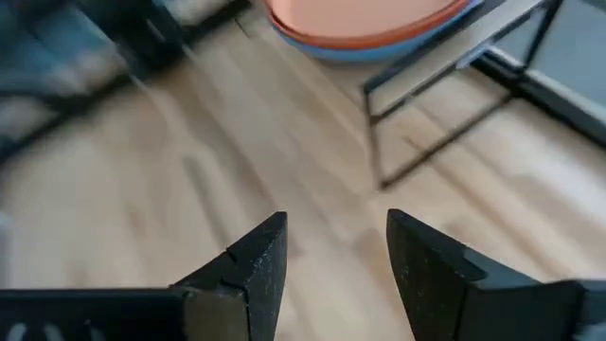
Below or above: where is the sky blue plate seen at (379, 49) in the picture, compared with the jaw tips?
Above

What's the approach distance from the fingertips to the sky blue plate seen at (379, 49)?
Roughly 0.145 m

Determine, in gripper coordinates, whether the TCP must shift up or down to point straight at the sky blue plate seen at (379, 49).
Up

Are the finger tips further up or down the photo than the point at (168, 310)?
Up

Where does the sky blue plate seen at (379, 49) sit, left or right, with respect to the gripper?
Right

